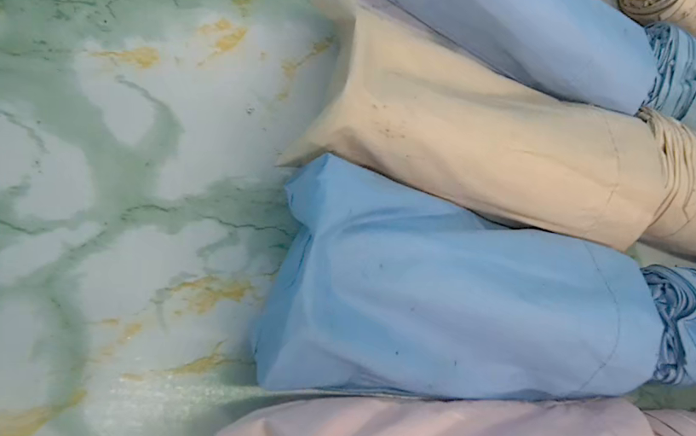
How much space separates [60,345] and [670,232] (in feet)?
0.894

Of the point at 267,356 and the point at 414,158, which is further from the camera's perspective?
the point at 414,158

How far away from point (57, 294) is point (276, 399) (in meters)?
0.076

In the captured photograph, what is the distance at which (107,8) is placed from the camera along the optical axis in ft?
0.710

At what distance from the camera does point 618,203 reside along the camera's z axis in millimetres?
242

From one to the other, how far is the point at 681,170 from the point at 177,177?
0.232 meters

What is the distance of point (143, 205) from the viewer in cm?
20.7

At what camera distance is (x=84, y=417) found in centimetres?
18.7

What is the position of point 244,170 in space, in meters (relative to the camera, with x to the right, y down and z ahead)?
(-0.036, -0.017, 0.223)

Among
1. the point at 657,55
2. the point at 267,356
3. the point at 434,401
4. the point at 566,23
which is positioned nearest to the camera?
the point at 267,356

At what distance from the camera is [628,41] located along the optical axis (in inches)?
10.50

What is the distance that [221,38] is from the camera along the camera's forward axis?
0.230 meters

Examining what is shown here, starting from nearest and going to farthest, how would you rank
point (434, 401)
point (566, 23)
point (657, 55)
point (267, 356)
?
point (267, 356)
point (434, 401)
point (566, 23)
point (657, 55)

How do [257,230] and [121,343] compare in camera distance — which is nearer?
[121,343]

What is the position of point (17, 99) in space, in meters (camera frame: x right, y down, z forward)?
(-0.101, -0.035, 0.199)

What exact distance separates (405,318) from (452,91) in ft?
0.283

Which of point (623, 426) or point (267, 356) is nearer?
point (267, 356)

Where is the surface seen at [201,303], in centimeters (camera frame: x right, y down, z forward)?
(-4.8, 2.7, 20.7)

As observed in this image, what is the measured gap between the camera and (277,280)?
0.202 m

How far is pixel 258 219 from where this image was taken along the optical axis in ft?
0.726

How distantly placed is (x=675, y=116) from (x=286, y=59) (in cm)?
21.6

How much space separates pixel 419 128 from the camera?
206 millimetres

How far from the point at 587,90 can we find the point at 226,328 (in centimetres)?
19.0
